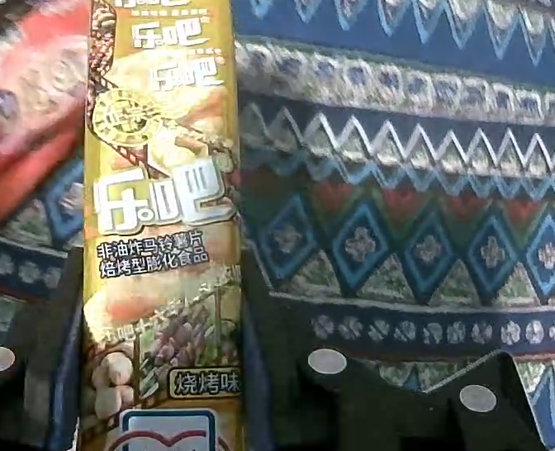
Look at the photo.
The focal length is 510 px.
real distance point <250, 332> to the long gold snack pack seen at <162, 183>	1.4 inches.
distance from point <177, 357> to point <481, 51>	9.9 inches.
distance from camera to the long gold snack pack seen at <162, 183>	4.1 inches.
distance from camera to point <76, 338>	3.4 inches.
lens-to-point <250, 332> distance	3.7 inches.
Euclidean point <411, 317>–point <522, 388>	2.9 inches.
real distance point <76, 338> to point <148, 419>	0.8 inches.
